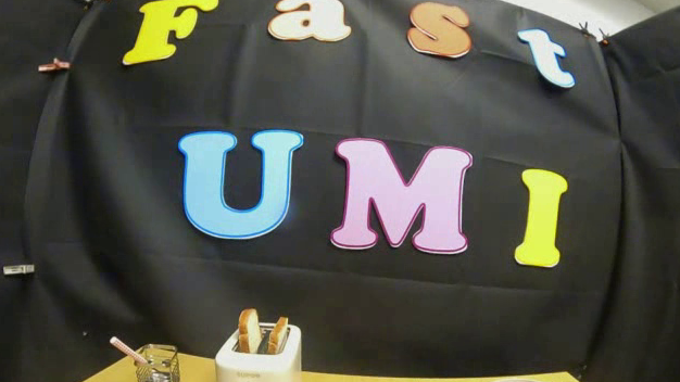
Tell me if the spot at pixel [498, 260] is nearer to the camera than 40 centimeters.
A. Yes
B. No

B

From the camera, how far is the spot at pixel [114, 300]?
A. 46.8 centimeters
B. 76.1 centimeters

B

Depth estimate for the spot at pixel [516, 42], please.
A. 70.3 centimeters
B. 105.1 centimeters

B

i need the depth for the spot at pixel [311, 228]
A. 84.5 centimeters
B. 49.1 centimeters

A

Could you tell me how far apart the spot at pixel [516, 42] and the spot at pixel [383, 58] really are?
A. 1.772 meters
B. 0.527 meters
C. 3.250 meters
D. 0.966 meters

B

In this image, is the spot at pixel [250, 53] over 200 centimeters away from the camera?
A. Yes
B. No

B

